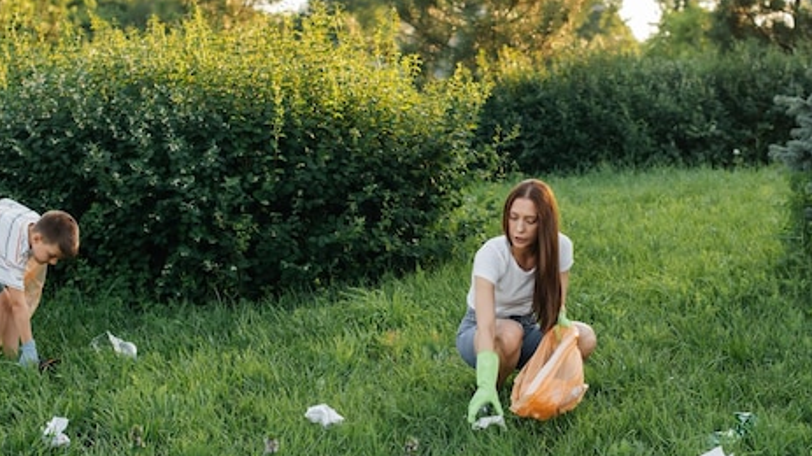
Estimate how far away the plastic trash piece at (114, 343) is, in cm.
524.2
